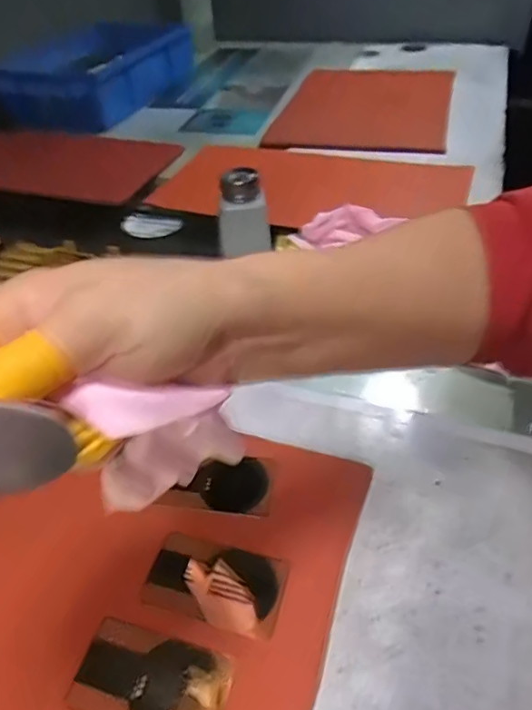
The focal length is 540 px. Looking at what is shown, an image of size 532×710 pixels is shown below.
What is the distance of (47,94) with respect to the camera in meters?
0.916

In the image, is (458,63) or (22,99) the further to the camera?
(458,63)

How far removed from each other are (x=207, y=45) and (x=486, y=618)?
1.573 meters

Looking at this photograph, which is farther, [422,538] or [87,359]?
[422,538]

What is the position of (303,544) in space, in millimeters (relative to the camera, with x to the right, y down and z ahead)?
(25, 125, 364)

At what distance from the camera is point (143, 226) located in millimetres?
736

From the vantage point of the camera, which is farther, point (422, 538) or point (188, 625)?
point (422, 538)

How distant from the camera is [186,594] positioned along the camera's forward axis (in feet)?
1.131

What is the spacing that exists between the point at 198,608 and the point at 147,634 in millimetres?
32

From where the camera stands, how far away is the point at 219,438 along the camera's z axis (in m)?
0.420

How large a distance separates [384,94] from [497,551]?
3.207 ft

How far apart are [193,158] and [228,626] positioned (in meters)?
0.784

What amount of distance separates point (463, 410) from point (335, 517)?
15.8cm

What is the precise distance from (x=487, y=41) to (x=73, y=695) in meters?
1.256

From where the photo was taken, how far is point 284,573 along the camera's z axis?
0.350 meters

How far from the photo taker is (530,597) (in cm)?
33.8

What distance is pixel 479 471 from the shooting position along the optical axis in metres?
0.410

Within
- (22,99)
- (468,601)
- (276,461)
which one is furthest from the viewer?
(22,99)

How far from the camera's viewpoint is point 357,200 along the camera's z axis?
828 mm

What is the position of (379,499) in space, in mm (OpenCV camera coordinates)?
(81, 103, 394)

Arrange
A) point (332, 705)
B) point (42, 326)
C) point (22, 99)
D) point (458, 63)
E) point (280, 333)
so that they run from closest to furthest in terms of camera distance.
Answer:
point (42, 326) → point (280, 333) → point (332, 705) → point (22, 99) → point (458, 63)

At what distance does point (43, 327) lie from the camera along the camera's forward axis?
0.162m

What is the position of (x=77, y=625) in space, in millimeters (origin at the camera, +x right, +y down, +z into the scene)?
(-115, 165, 336)
